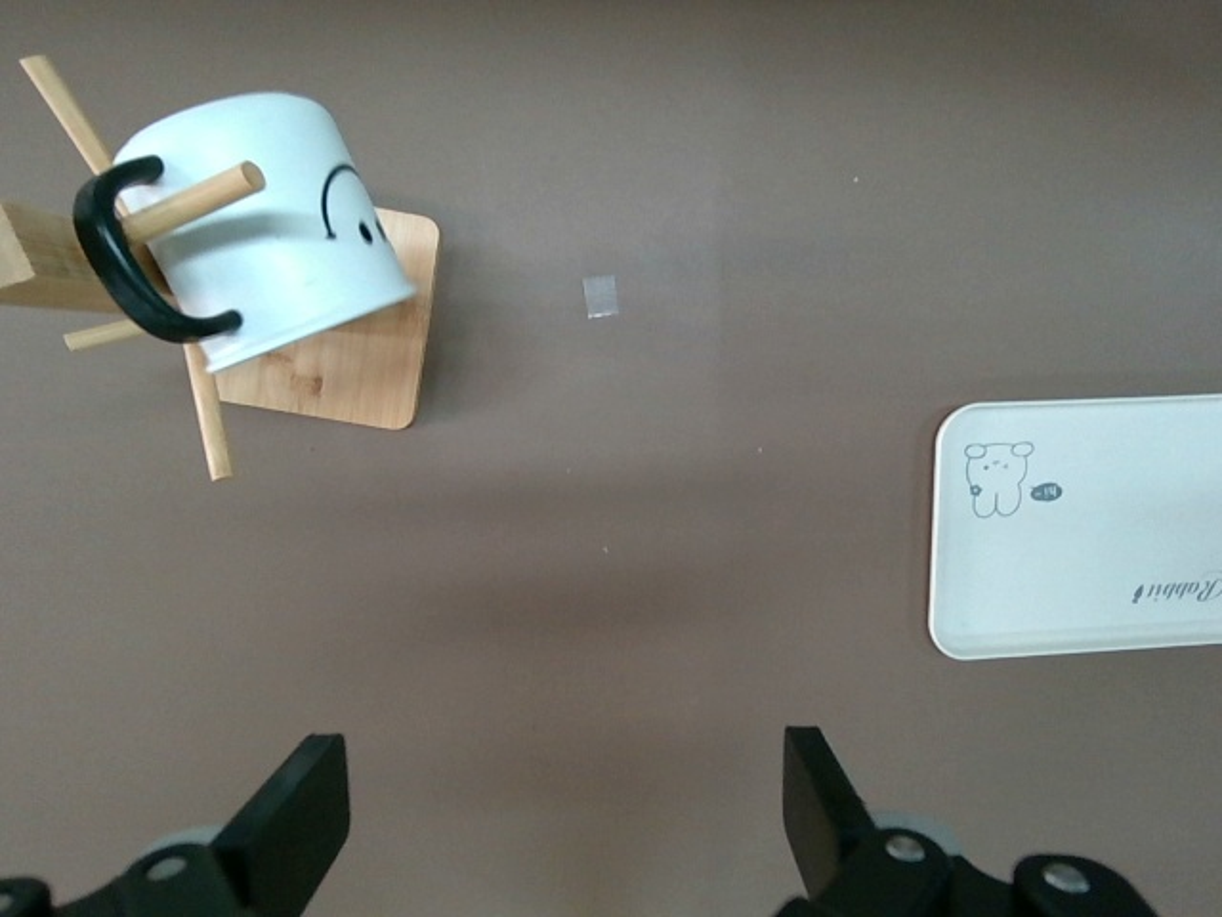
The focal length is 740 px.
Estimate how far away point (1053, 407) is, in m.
0.60
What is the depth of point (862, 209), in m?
0.57
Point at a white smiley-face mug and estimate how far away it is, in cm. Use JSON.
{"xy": [291, 262], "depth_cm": 27.4}
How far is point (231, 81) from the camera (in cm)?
52.5
